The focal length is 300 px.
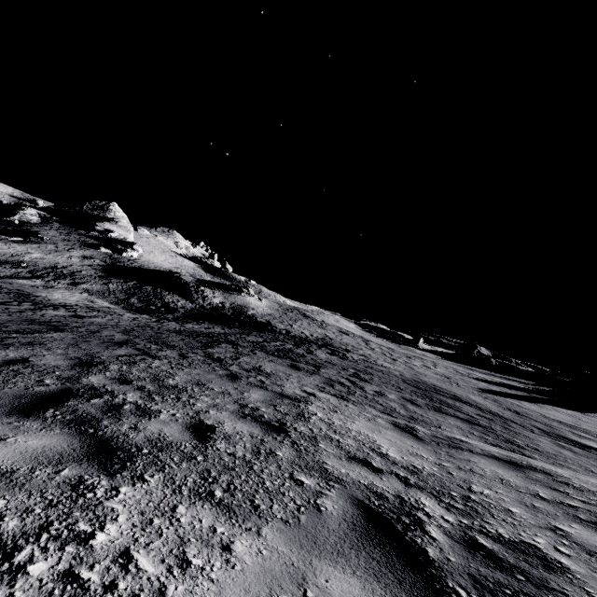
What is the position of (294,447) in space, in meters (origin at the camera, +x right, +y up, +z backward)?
(-0.05, -1.82, -3.64)

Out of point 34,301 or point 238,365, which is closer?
point 238,365

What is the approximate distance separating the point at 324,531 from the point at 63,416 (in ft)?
10.1

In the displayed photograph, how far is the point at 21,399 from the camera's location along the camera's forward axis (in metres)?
3.63

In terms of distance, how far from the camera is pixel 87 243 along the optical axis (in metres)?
52.4

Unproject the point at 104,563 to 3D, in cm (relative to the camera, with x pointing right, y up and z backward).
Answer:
(-96, -131, -147)

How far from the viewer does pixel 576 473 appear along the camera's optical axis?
579 centimetres

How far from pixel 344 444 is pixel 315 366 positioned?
28.4 ft

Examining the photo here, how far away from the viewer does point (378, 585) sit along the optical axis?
1733 millimetres

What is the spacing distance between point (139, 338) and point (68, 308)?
8.49 meters

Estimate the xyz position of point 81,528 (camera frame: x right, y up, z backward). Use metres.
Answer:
(-1.22, -1.30, -1.68)

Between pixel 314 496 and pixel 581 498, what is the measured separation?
11.9 feet

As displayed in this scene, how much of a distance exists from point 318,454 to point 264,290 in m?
76.3

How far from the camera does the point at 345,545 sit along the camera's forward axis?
80.1 inches

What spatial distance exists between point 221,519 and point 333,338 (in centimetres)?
3110

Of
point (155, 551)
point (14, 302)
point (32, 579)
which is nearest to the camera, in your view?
point (32, 579)

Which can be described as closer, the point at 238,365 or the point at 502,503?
the point at 502,503

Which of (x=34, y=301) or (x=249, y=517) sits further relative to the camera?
(x=34, y=301)

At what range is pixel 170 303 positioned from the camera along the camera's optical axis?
31719 mm

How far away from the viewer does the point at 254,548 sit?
5.98ft

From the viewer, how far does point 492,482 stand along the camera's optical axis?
12.6 ft

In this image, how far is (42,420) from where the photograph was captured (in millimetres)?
3158

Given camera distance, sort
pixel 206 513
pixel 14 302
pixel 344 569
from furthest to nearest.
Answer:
pixel 14 302 > pixel 206 513 > pixel 344 569
